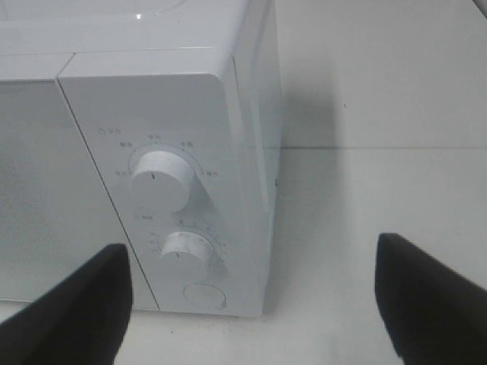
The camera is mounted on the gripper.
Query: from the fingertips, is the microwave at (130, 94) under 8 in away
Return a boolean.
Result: True
